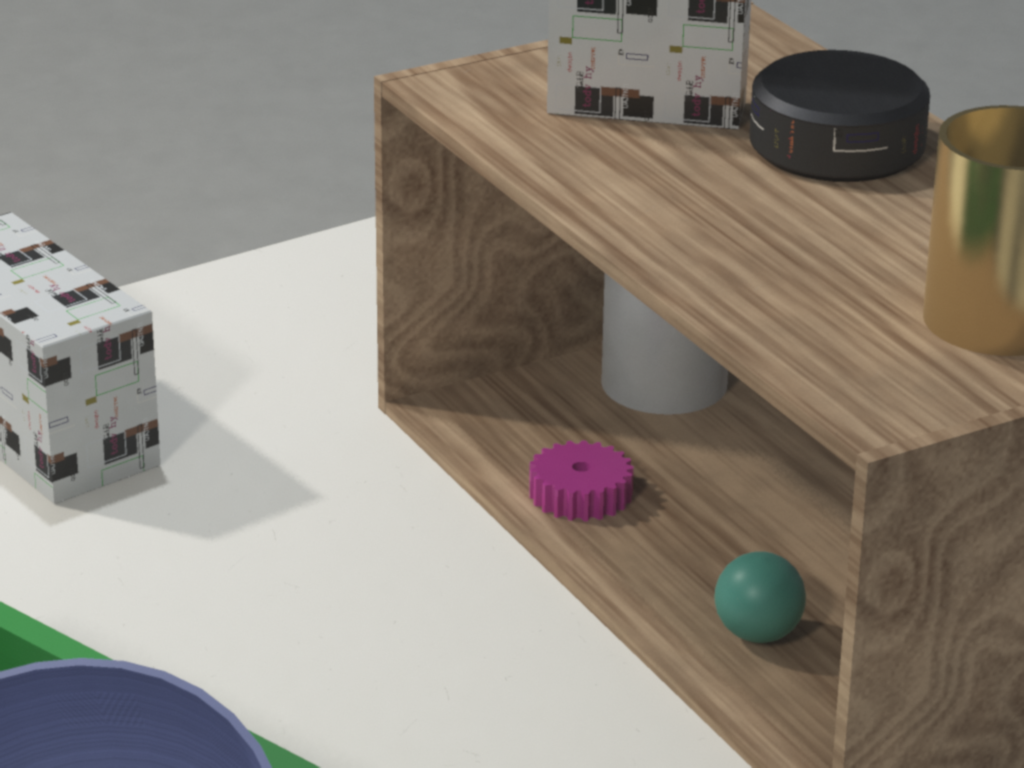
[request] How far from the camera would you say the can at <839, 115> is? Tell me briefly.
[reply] It's about 1.40 m away.
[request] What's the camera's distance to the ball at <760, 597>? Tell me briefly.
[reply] That's 1.38 m.
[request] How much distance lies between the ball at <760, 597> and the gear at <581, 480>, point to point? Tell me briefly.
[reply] Close to 0.15 m.
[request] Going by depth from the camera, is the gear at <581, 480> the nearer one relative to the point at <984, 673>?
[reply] no
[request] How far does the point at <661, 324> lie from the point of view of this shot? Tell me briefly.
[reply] Maybe 1.57 m.
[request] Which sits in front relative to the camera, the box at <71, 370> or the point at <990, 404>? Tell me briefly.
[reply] I'd say the point at <990, 404>.
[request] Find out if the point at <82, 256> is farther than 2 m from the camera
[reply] yes
